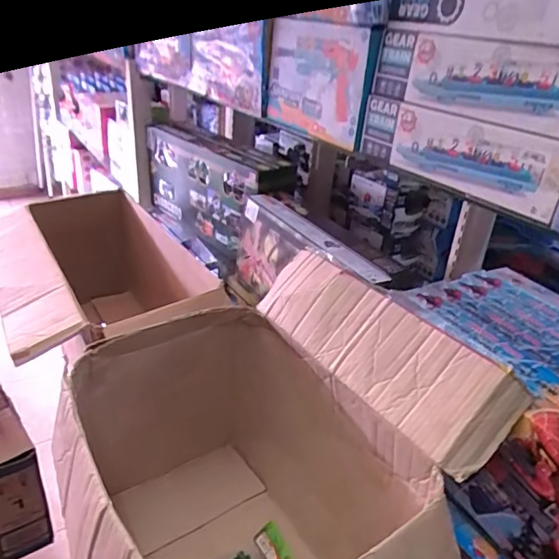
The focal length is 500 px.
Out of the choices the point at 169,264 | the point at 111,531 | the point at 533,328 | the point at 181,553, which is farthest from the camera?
the point at 169,264

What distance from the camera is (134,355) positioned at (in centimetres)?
75.8

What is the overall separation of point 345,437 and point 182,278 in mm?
762

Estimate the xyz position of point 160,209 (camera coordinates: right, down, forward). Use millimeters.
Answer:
(-338, -199, 1416)

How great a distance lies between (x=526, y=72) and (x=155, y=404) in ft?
2.308

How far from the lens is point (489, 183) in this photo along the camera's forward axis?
20.89 inches

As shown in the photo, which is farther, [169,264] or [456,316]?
[169,264]

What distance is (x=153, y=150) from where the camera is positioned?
1.303 m

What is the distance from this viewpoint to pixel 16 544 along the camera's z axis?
1.094 m

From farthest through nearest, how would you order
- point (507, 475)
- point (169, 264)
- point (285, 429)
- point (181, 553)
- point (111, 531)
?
point (169, 264) > point (285, 429) > point (181, 553) > point (507, 475) > point (111, 531)

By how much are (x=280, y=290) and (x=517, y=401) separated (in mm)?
377

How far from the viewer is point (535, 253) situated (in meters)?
1.025

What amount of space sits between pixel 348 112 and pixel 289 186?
44.8 centimetres

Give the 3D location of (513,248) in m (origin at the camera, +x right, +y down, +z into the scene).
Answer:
(0.481, -0.064, 1.022)

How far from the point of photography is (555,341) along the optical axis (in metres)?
0.678

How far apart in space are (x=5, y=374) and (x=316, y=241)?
1474 millimetres

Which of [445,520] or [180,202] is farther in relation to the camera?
[180,202]

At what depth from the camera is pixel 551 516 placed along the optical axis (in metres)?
0.545

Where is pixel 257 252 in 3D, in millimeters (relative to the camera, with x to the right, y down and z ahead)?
(-47, -56, 1044)

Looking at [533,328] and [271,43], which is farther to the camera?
[271,43]

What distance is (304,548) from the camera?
0.828 metres

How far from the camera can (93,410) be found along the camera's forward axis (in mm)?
790

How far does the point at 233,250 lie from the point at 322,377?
55.2cm
